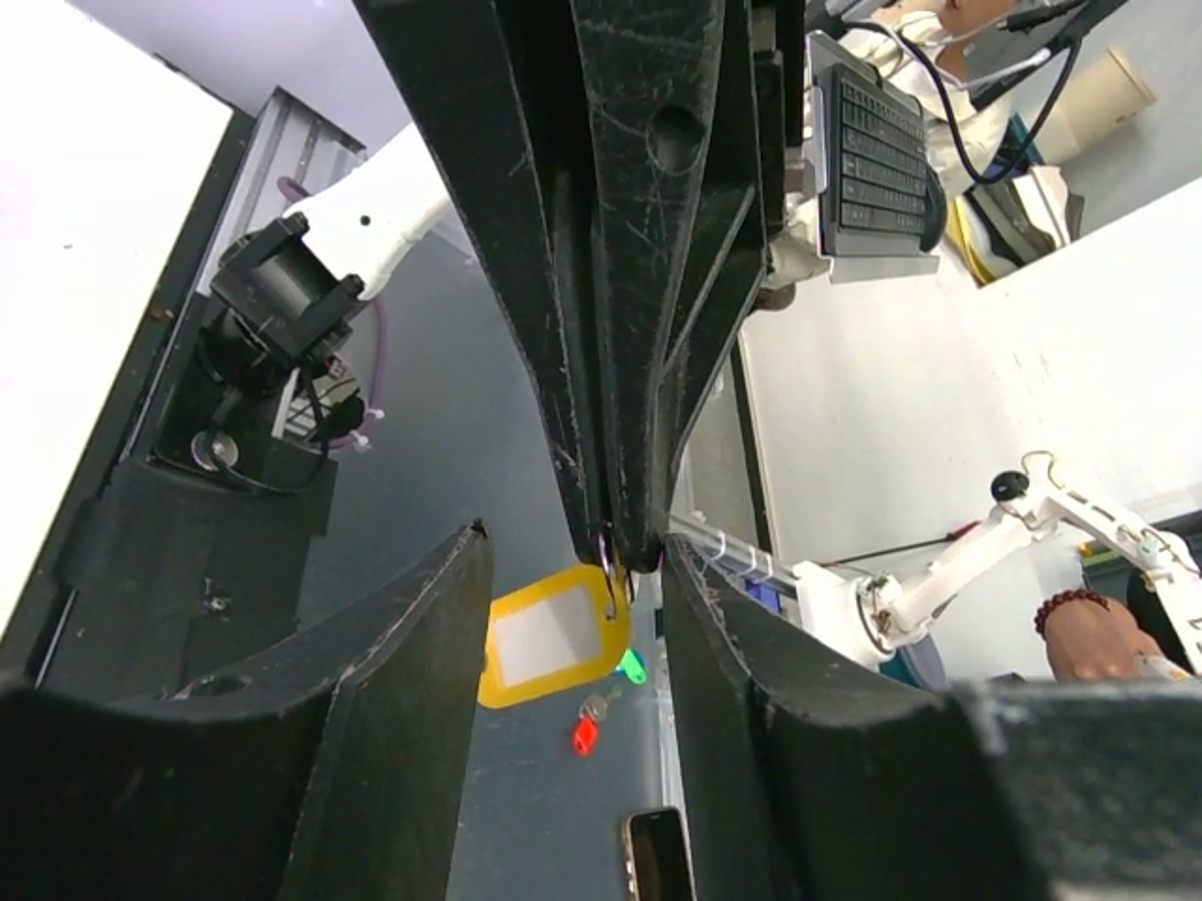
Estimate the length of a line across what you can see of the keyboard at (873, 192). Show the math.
Physical span ≈ 14.8 cm
Endpoints: (872, 83), (874, 255)
Span in the image = √((874 - 872)² + (255 - 83)²) = 172 px
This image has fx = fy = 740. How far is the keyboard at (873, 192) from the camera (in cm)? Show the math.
Distance from the camera = focal length × physical span / span in the image = 740 × 14.8 / 172 = 63.7 cm
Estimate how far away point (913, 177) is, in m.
0.78
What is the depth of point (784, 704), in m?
0.06
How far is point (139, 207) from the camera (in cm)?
54.1
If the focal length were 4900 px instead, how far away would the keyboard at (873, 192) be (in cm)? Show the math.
Distance from the camera = focal length × physical span / span in the image = 4900 × 14.8 / 172 = 421.6 cm
